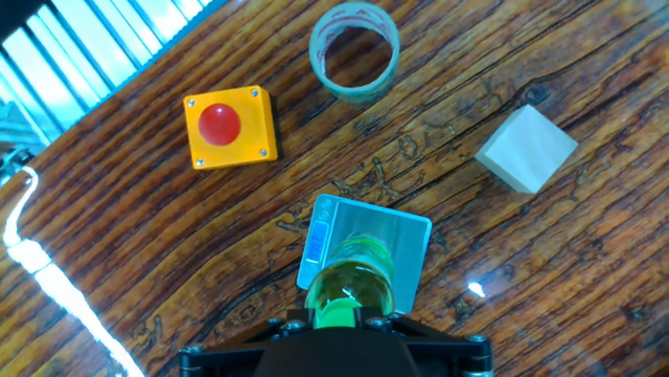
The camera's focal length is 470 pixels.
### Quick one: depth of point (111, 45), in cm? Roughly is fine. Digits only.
54

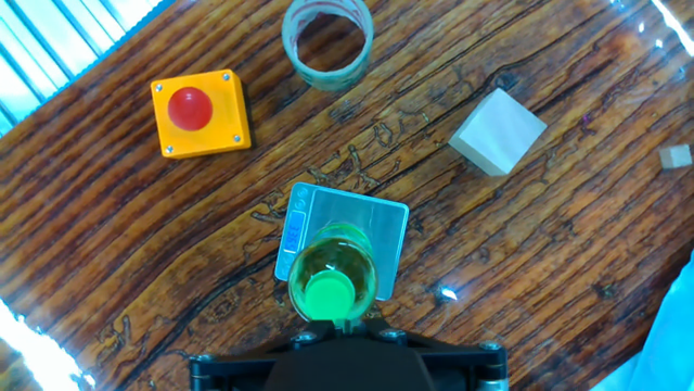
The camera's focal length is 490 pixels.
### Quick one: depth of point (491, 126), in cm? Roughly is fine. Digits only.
46

